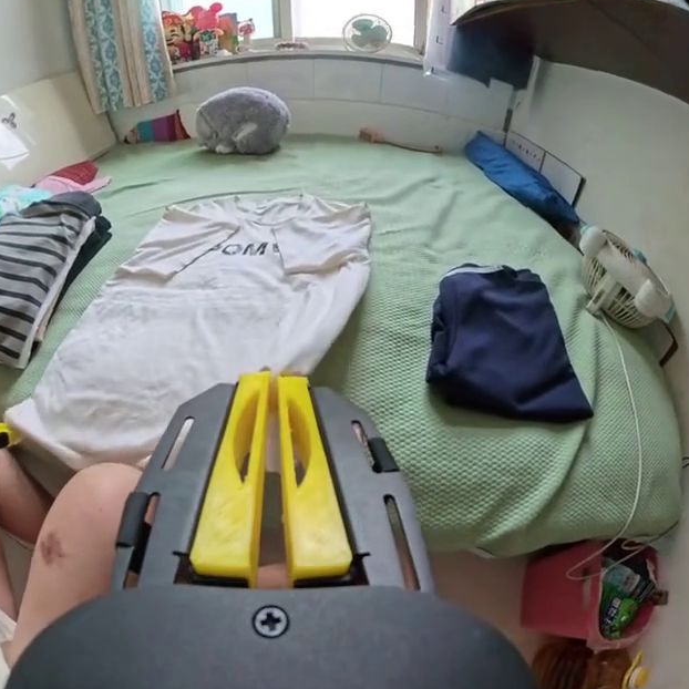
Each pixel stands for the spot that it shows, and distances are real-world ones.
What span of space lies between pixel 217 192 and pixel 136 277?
18.52 inches

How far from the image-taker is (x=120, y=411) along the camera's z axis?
0.36 metres

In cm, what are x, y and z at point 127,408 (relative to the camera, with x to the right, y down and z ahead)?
(-30.9, 8.5, 36.4)

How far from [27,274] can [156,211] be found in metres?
0.45

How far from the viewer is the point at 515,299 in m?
0.56

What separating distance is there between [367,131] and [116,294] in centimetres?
156.2

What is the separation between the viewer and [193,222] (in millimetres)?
703

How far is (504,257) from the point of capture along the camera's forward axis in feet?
2.38

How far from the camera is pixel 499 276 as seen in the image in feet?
1.92

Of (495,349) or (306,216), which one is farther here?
(306,216)

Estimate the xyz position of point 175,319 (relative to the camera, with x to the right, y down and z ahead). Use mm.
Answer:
(-290, -51, 486)

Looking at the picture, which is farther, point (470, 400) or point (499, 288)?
point (499, 288)

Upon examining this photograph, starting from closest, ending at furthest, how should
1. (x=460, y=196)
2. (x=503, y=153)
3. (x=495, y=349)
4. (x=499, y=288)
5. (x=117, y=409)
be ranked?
(x=117, y=409), (x=495, y=349), (x=499, y=288), (x=460, y=196), (x=503, y=153)

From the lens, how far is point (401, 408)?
418mm

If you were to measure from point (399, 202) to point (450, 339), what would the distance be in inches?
23.09

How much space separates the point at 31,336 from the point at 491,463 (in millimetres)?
827

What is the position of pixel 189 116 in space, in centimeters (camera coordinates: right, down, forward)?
(-81.7, -138.1, 141.7)

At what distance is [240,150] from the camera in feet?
4.03

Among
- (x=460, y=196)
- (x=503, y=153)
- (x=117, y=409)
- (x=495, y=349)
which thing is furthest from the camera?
(x=503, y=153)

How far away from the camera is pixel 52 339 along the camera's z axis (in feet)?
1.45

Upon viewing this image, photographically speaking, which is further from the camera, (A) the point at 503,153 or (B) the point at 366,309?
(A) the point at 503,153

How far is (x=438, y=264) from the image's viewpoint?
2.171 feet

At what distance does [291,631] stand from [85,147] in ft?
7.33
